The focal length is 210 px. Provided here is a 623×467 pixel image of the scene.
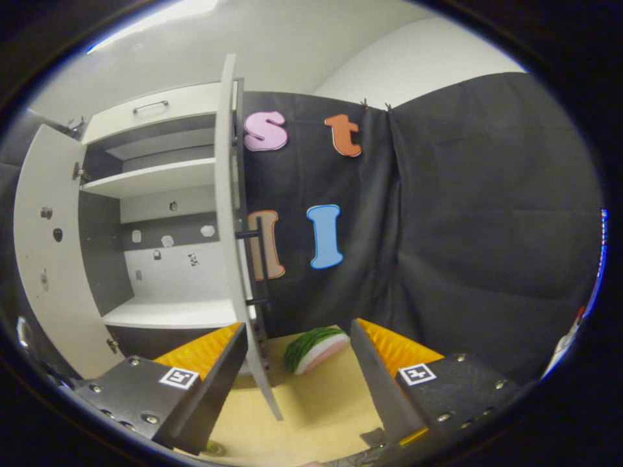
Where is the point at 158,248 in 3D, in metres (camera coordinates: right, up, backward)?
(-0.575, -0.059, -0.628)

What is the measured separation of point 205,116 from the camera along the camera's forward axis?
0.424 meters

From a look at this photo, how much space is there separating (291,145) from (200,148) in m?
0.381

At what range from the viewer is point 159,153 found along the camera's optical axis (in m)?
0.587

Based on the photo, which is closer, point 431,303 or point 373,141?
point 431,303

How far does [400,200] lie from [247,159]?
0.783 meters

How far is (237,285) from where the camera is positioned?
0.210 m

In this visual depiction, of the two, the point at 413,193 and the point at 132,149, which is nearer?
the point at 132,149

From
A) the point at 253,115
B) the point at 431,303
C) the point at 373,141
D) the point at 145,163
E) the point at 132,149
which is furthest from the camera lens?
the point at 373,141

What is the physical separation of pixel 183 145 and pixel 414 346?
33.16 inches

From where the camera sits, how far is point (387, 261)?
104.1 cm

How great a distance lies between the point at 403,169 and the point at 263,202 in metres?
0.743

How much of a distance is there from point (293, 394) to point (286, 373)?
0.120 meters

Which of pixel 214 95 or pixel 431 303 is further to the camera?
pixel 431 303

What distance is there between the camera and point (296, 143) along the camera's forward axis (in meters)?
0.830

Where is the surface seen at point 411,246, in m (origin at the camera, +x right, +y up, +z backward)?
(0.515, -0.070, -0.981)

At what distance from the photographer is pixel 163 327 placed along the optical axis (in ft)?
1.302

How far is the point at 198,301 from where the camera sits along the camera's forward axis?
609 mm

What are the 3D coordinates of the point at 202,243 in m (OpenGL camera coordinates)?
(-0.401, -0.041, -0.691)

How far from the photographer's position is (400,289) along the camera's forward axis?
106.2cm

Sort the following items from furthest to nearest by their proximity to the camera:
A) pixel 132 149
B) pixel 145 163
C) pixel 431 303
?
1. pixel 431 303
2. pixel 145 163
3. pixel 132 149

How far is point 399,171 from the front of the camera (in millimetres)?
1005

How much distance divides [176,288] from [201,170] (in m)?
0.515
